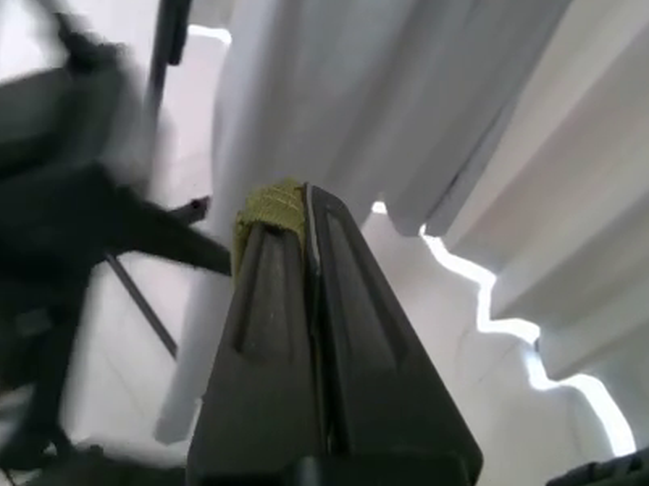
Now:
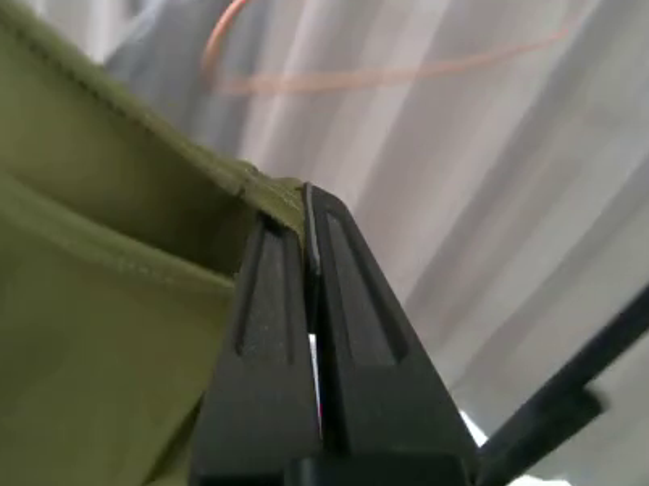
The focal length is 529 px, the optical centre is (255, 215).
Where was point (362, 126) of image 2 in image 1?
[574, 48]
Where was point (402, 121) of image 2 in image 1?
[631, 47]
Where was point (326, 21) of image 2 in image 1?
out of view
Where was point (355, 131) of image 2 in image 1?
[564, 53]
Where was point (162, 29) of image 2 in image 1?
out of view
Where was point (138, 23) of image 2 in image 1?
out of view
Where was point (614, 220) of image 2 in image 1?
out of view
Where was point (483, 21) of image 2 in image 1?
out of view
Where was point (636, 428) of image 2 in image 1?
out of view
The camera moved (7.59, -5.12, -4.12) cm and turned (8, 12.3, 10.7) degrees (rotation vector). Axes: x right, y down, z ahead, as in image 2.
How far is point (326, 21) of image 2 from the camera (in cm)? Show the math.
In image 1: out of view, so can't triangulate
Depth ≈ 104.5 cm
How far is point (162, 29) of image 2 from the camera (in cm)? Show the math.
In image 1: out of view, so can't triangulate
Depth ≈ 127.5 cm
